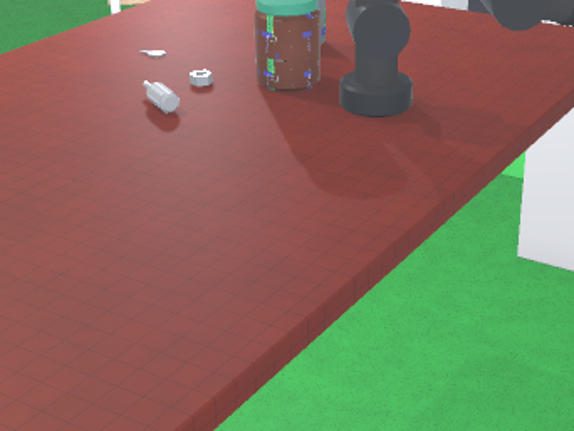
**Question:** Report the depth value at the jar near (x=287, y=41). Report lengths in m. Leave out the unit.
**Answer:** 1.39

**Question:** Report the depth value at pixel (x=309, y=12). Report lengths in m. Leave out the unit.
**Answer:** 1.39

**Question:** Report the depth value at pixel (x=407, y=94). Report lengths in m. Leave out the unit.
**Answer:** 1.34

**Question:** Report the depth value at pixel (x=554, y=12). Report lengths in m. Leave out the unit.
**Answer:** 1.26

